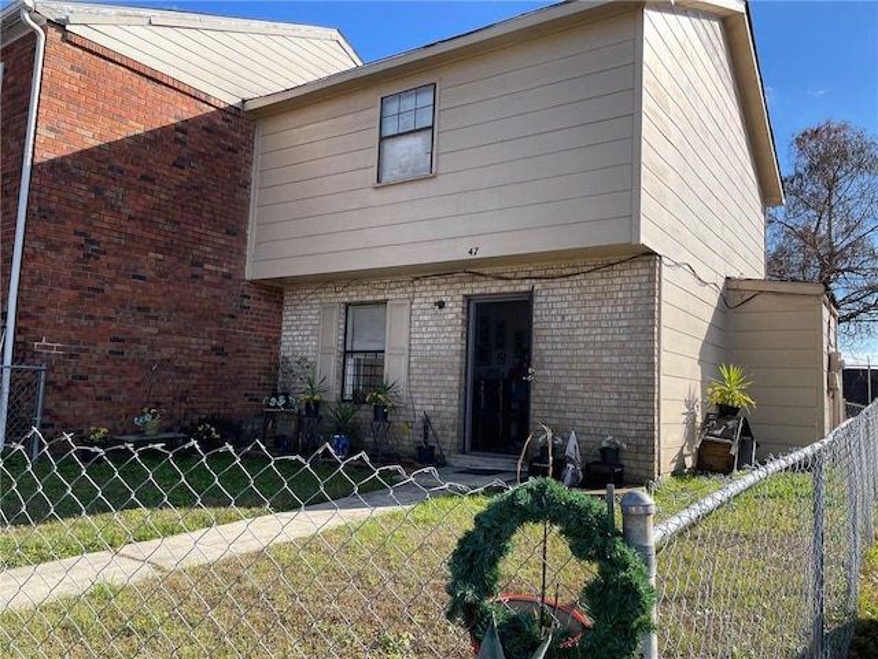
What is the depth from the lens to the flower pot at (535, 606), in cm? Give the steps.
Opposite edges: (471, 636), (591, 624)
Real size across the line of sight ~ 32.3 cm
Size in pixels = sqrt((591 - 471)**2 + (636 - 624)**2) = 121 px
Focal length ~ 630 px
Depth = focal length * real size / size in pixels = 630 * 32.3 / 121 = 168.2 cm
